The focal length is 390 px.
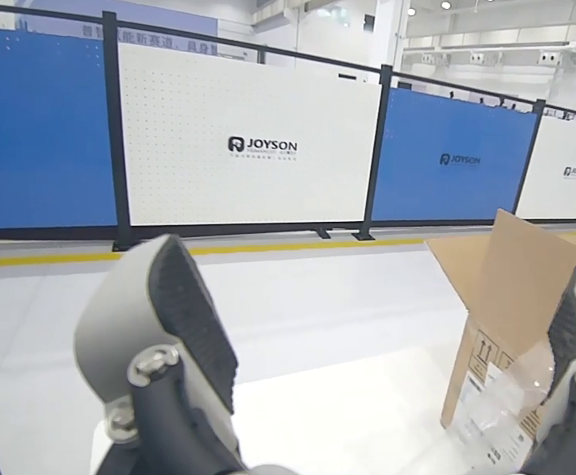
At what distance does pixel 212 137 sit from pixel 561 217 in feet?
10.407

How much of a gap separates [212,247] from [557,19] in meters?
9.484

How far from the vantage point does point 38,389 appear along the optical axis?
136.6cm

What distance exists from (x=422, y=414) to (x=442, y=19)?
11.052m

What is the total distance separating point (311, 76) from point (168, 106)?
0.809 metres

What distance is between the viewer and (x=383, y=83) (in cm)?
242.1

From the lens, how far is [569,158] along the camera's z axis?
9.828ft

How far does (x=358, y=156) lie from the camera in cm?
256.4

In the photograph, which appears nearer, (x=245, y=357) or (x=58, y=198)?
(x=245, y=357)

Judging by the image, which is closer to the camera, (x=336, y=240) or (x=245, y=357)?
(x=245, y=357)

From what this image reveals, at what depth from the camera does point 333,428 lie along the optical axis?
0.439 meters

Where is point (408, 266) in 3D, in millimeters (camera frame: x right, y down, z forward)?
(757, 183, 2345)

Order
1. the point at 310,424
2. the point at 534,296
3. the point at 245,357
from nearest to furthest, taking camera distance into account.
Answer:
the point at 534,296, the point at 310,424, the point at 245,357

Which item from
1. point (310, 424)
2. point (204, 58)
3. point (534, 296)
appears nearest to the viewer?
point (534, 296)

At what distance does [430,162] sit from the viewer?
8.854 ft

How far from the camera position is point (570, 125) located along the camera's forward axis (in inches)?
113.22

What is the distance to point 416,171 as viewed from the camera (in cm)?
270.6

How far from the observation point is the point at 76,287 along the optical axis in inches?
77.47

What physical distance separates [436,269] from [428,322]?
65.1 cm

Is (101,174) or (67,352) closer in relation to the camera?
(67,352)

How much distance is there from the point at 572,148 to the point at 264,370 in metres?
3.271

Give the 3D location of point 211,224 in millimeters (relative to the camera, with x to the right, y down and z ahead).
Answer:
(-453, -77, 2513)

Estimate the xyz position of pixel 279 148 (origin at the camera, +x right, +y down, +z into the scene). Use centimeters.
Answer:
(-4.6, -54.5, 243.2)
